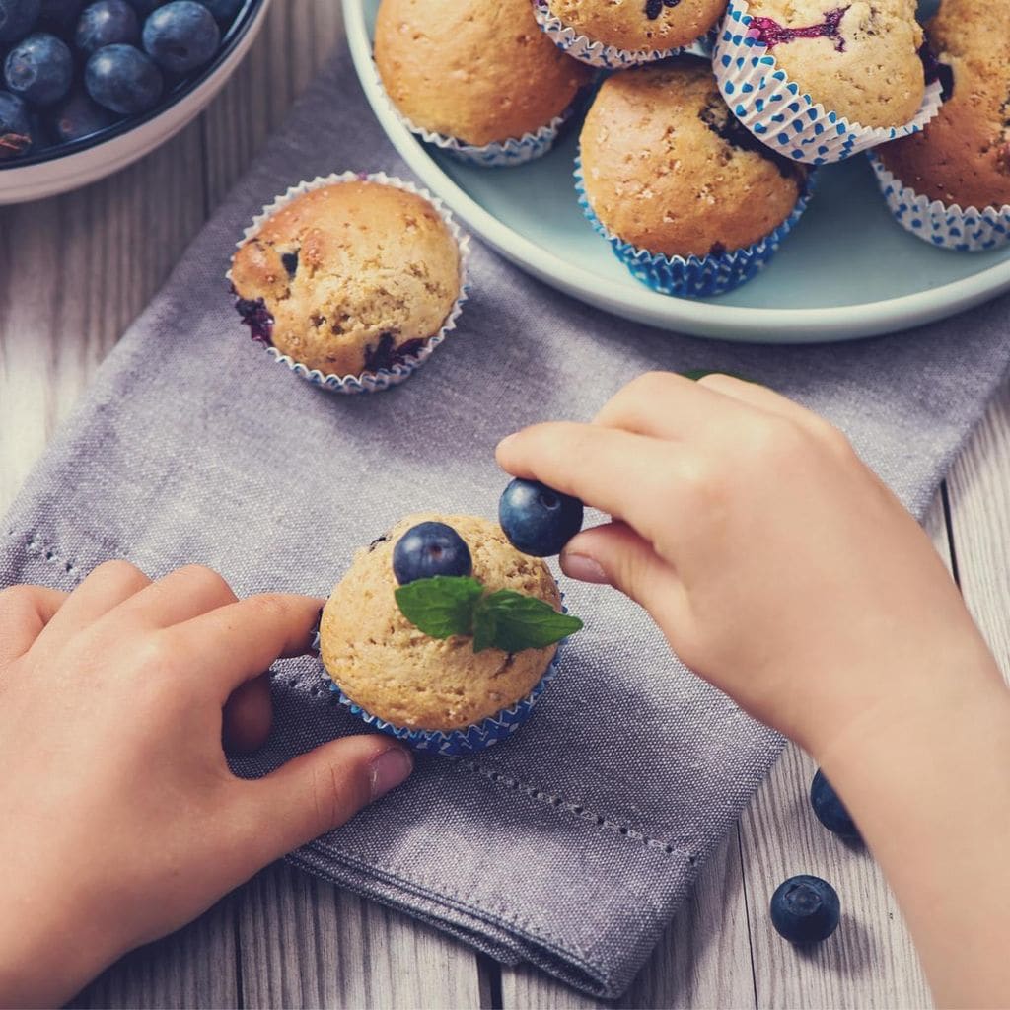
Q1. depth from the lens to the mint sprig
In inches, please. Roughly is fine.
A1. 17

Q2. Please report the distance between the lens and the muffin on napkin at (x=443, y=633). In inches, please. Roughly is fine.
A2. 17

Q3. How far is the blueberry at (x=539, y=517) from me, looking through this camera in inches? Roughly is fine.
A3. 17

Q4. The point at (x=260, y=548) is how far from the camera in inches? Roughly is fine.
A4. 20

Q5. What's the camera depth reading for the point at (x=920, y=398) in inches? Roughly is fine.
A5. 21

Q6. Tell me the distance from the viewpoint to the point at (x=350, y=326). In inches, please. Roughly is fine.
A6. 20

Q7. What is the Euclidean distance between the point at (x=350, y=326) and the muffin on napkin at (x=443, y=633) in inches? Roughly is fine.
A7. 4

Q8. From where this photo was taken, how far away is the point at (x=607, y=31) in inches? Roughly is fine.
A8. 19

